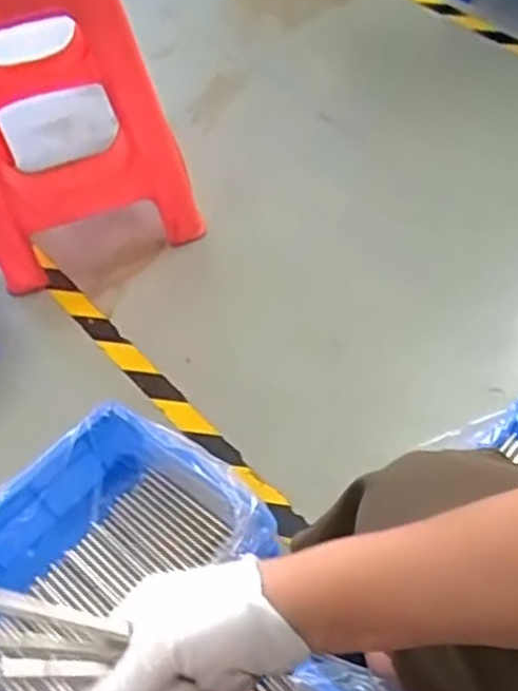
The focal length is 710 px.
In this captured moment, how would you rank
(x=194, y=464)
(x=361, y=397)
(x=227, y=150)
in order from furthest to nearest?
(x=227, y=150) → (x=361, y=397) → (x=194, y=464)

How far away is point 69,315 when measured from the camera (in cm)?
129.7

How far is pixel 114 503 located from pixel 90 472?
0.06 meters

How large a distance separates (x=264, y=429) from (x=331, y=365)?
230mm

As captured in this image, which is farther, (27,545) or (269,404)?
(269,404)

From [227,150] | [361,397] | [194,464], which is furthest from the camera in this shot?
[227,150]

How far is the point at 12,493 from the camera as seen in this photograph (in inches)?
35.63

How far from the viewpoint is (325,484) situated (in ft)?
4.57

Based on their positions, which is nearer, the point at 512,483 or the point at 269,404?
the point at 512,483

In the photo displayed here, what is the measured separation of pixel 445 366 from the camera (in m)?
1.15

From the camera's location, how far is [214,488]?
868 mm

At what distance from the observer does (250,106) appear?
5.173ft

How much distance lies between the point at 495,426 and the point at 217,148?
3.141ft

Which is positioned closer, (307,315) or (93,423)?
(93,423)

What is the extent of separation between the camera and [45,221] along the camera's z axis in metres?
1.29

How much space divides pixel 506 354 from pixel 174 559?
59.8 cm

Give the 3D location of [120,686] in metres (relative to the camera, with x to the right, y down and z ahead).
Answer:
(-0.068, 0.164, 0.329)

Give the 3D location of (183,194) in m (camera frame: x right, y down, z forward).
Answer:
(-0.130, -0.258, 1.343)

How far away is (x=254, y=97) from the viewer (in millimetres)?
1585

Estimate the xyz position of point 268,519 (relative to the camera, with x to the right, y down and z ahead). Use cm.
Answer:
(1.0, 21.0, 83.7)

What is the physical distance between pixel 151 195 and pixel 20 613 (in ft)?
3.48

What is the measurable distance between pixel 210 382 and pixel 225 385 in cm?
3.0

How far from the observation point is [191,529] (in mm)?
944
